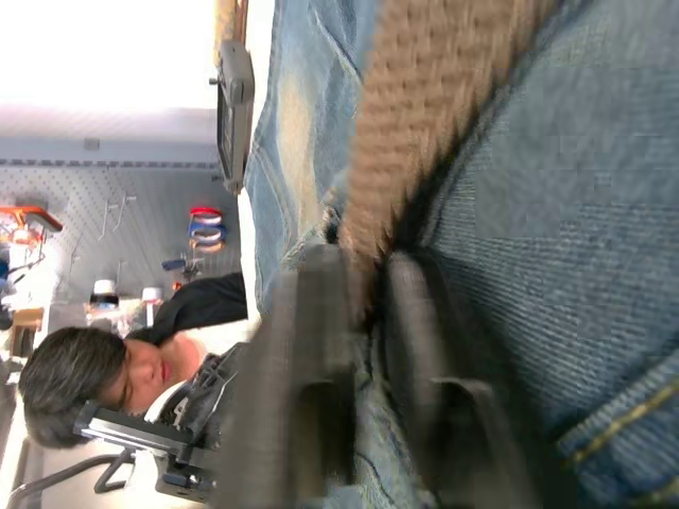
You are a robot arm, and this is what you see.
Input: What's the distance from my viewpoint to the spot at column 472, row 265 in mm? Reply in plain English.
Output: Along the camera's viewing axis, the spot at column 472, row 265 is 86 mm out.
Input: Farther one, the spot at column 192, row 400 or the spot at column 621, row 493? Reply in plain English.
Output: Looking at the spot at column 192, row 400 and the spot at column 621, row 493, the one further back is the spot at column 192, row 400.
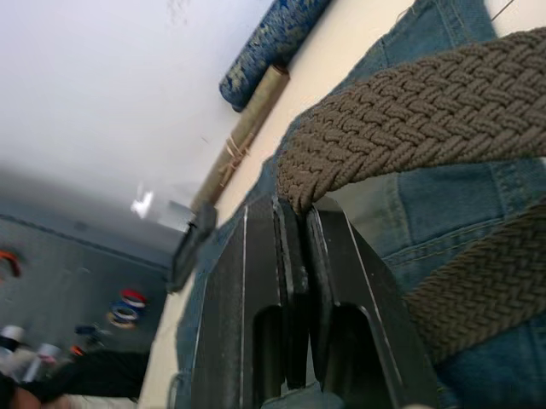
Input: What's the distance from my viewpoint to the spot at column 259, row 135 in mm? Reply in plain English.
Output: Along the camera's viewing axis, the spot at column 259, row 135 is 638 mm out.
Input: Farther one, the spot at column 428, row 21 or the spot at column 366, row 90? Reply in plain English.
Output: Looking at the spot at column 428, row 21 and the spot at column 366, row 90, the one further back is the spot at column 428, row 21.
